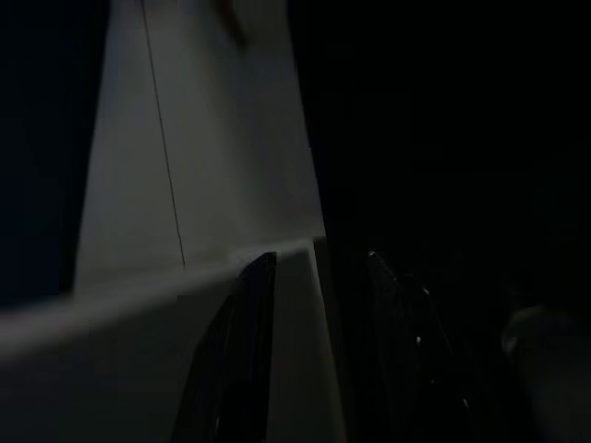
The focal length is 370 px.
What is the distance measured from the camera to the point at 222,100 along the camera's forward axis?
2.664 ft

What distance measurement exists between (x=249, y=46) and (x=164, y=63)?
0.21 metres

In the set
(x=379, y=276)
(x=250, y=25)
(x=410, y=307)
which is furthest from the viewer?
(x=250, y=25)

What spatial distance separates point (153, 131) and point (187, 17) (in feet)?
0.90

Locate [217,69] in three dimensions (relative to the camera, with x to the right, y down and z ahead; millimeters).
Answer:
(-179, -345, 817)

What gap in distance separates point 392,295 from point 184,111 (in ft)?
2.78

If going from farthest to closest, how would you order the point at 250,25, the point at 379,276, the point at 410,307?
1. the point at 250,25
2. the point at 379,276
3. the point at 410,307

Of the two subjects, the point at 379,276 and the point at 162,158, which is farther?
the point at 162,158

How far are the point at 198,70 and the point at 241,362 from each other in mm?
875

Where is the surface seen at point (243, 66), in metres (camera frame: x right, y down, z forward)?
(-0.120, -0.344, 0.800)

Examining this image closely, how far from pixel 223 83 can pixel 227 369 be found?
0.83 meters

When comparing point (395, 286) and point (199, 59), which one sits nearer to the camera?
point (395, 286)

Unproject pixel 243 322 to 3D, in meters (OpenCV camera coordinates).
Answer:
(-0.011, 0.020, 0.075)

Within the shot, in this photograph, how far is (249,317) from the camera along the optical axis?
77 millimetres

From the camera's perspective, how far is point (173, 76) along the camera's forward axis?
0.85 metres

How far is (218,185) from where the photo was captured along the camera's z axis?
809 millimetres

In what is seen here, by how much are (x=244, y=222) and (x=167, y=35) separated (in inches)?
19.02

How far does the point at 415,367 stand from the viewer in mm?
69

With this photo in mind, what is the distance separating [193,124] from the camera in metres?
0.83

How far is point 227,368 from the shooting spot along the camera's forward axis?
0.221 feet

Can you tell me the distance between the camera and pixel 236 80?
0.80 meters

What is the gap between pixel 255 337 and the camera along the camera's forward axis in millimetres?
75

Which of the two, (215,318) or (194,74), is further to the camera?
(194,74)
